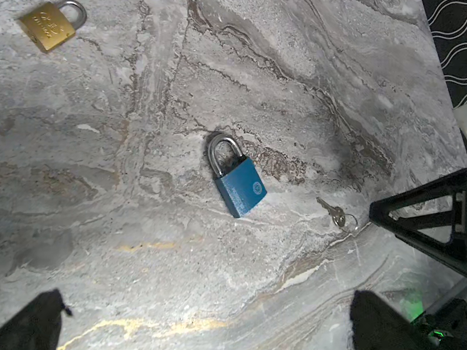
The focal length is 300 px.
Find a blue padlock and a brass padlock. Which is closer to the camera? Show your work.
Blue padlock: at (240, 185), depth ≈ 24.7 cm
Brass padlock: at (48, 27), depth ≈ 20.0 cm
Comparison: 20.0 < 24.7
Answer: brass padlock
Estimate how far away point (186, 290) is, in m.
0.22
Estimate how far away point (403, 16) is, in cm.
48.6
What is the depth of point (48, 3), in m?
0.20
